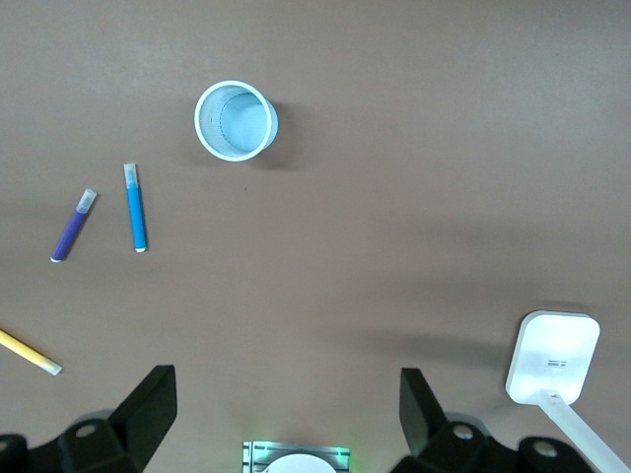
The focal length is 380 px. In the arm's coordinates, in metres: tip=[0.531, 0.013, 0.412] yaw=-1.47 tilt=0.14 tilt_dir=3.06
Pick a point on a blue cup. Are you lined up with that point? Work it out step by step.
Blue cup: at (235, 118)
Where the gripper would land: (314, 207)
Gap right in the image ≈ -0.109 m
Gap up in the image ≈ 0.127 m
Image right, in the arm's axes = (cos(yaw), sin(yaw)) = (cos(-1.47), sin(-1.47)) = (0.101, -0.995)
Image up, in the arm's axes = (-sin(yaw), cos(yaw)) = (0.995, 0.101)
Move = gap right × image right + gap up × image up = -0.109 × (0.101, -0.995) + 0.127 × (0.995, 0.101) = (0.115, 0.121) m
New position = tip + move = (0.531, 0.013) + (0.115, 0.121) = (0.646, 0.134) m
Length of the move = √(0.115² + 0.121²) = 0.167 m
Lined up (within 0.02 m)? 0.167 ≥ 0.02, so no
